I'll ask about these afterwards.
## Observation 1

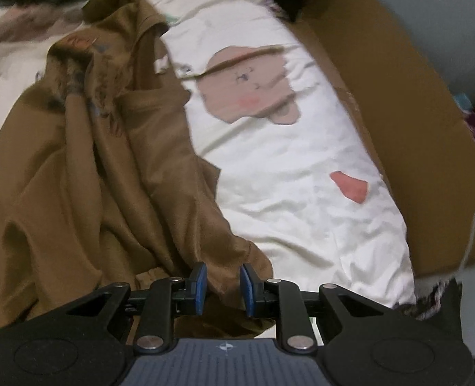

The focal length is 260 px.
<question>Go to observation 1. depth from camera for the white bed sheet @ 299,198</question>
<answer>The depth is 337 mm.</answer>
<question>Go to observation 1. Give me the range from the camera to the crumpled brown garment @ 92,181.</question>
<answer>Looks like 209 mm.</answer>
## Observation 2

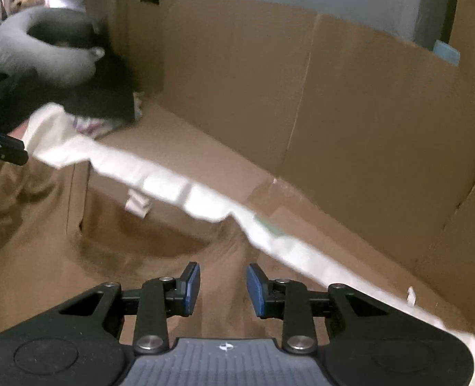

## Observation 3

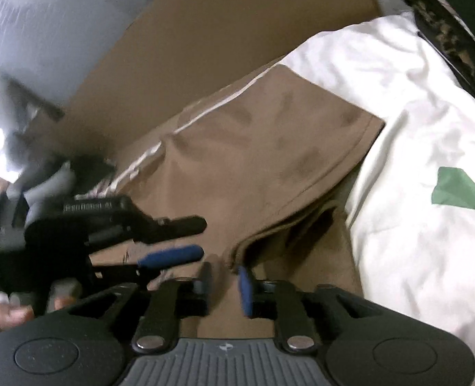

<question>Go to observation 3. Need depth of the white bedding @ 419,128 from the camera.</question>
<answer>Somewhere near 173 mm.</answer>
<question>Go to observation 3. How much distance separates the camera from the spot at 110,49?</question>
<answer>The spot at 110,49 sits about 414 mm away.</answer>
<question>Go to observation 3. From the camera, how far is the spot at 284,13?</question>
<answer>It's about 316 mm away.</answer>
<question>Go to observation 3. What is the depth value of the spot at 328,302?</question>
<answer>73 mm.</answer>
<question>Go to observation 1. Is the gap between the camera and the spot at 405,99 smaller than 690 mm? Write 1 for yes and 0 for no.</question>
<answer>1</answer>
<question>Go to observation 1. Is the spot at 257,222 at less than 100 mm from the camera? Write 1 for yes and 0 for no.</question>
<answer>0</answer>
